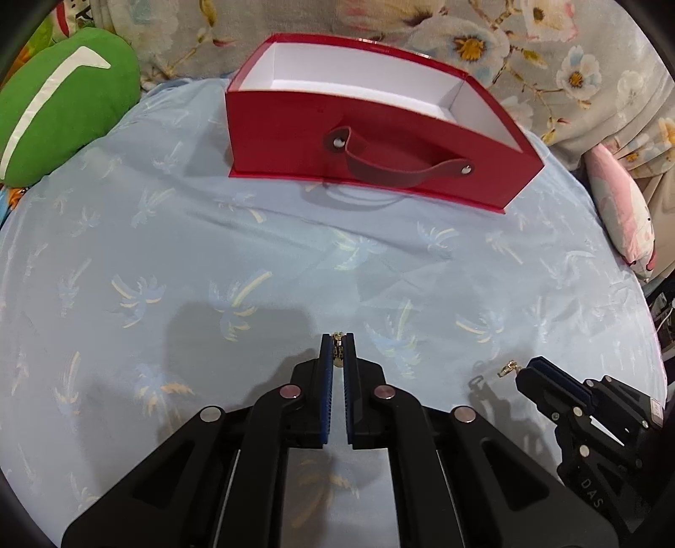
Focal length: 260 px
Please tell me the depth of the spot at pixel (371, 446) as seen from the camera. In centimetres, please.
6.5 cm.
Check which of the spot at pixel (362, 436) and the spot at pixel (173, 326) is farther from the camera.
The spot at pixel (173, 326).
What distance is there between the spot at pixel (173, 326) and the spot at pixel (296, 451)? In centimetres, please.
10.7 cm.
What depth does the camera see the spot at pixel (425, 158) at? In centimetres, please.
21.5 cm.
